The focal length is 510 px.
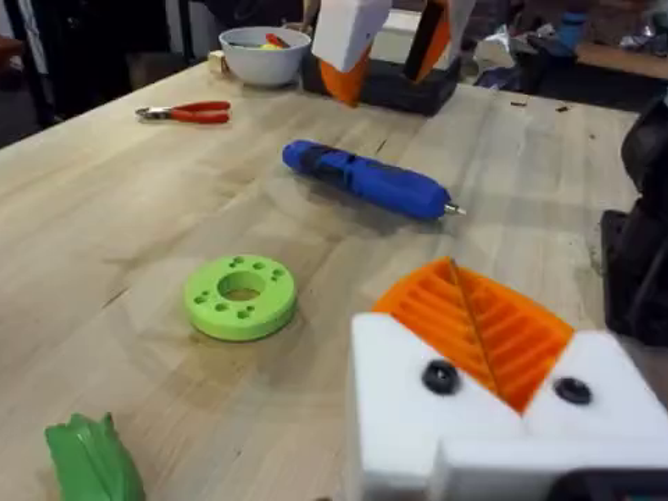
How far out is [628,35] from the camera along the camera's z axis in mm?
1724

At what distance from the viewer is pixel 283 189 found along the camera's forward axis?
0.58m

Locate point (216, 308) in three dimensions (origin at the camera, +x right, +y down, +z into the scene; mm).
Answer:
(-90, 44, 387)

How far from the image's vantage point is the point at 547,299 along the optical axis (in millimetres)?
447

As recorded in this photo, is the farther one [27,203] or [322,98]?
[322,98]

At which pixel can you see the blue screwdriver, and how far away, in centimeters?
(368, 183), 54.1 centimeters

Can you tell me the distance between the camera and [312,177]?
60.9 cm

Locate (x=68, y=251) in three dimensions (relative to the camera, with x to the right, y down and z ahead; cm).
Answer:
(-24.5, 0.1, 46.7)

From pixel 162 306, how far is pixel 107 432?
0.455ft

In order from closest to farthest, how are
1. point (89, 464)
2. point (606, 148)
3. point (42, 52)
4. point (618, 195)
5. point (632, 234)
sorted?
point (89, 464) < point (632, 234) < point (618, 195) < point (606, 148) < point (42, 52)

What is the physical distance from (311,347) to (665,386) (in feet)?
0.86

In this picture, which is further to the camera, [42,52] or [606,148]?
[42,52]

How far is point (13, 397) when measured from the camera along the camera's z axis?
0.34 meters

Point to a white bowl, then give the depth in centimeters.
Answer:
(265, 54), 79.9 centimeters

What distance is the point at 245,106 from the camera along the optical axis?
794mm

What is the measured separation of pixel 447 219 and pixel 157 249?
299 mm

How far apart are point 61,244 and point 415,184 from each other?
348 mm

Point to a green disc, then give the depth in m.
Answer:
(238, 295), 0.423 m

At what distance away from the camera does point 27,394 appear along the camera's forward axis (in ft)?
1.11

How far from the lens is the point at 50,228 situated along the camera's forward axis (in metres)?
0.49
